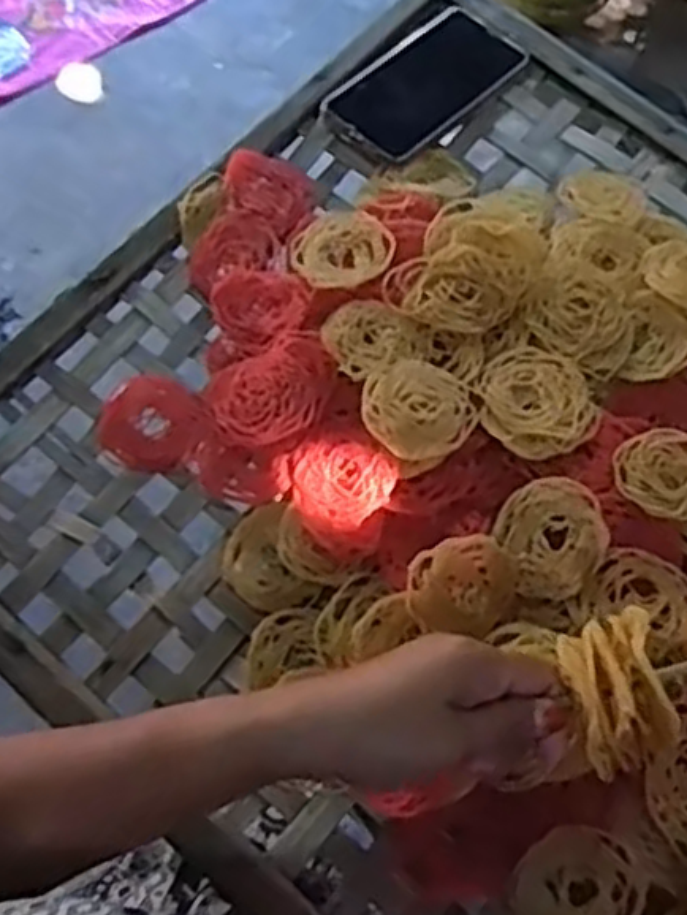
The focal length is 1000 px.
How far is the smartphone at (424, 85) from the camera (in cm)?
71.9
